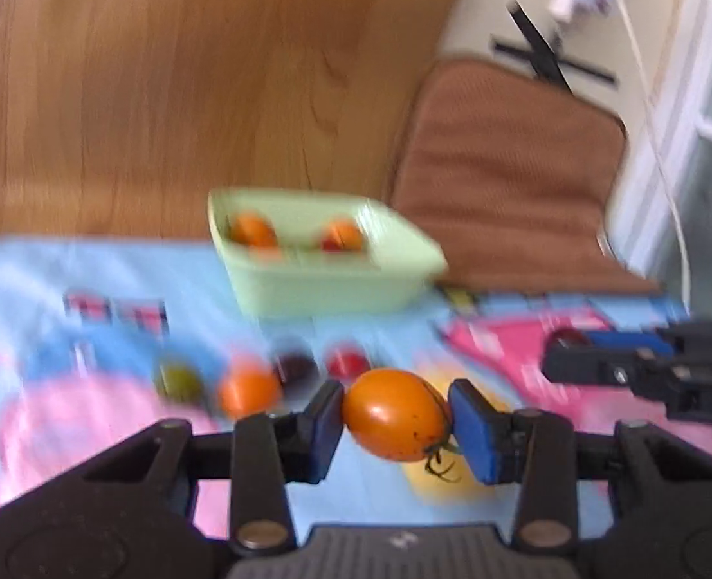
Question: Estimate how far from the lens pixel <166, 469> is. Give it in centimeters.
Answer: The depth is 7.7 cm.

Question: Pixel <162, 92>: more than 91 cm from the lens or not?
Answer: nope

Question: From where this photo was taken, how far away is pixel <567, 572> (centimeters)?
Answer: Approximately 4.7 cm.

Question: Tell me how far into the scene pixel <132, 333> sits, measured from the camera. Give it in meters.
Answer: Somewhere near 0.291 m.

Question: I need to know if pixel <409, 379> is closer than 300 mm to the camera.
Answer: yep

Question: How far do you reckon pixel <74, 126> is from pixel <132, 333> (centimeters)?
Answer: 24.6 cm

